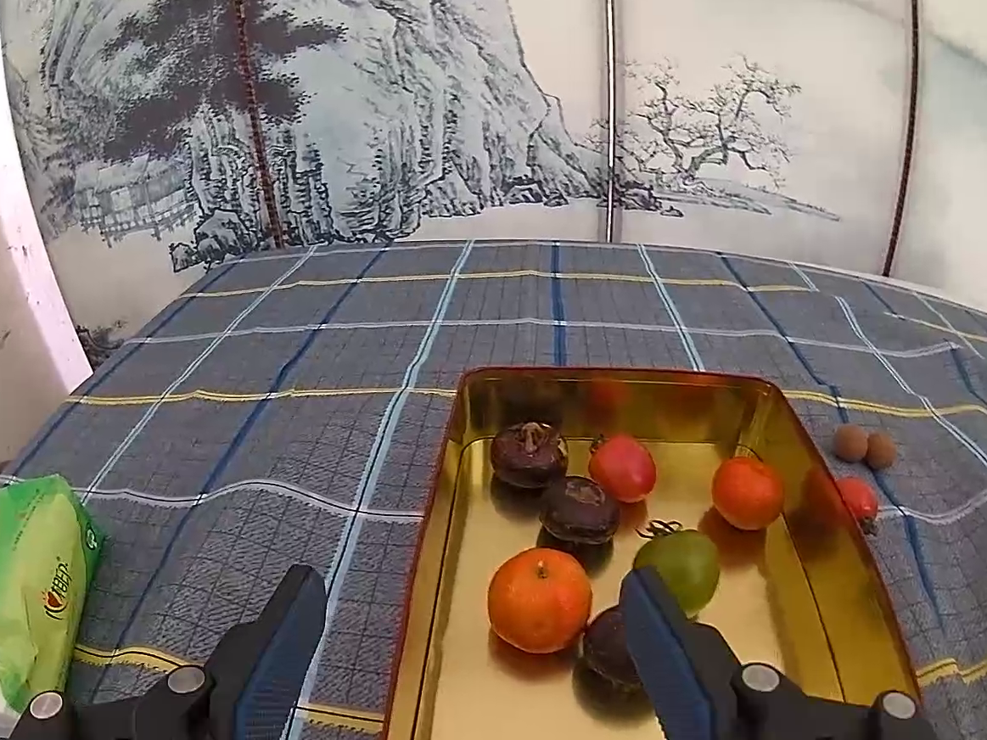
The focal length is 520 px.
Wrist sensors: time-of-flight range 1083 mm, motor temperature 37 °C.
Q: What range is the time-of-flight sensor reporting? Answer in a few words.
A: 1083 mm
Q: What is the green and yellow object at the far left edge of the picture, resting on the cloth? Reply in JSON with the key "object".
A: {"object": "plastic packet"}
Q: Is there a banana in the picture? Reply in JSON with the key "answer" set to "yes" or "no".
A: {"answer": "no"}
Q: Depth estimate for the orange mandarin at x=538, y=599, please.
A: About 18.4 cm from the camera.
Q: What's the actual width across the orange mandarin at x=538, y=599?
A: About 4.0 cm across.
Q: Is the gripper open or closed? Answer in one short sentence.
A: The gripper is open.
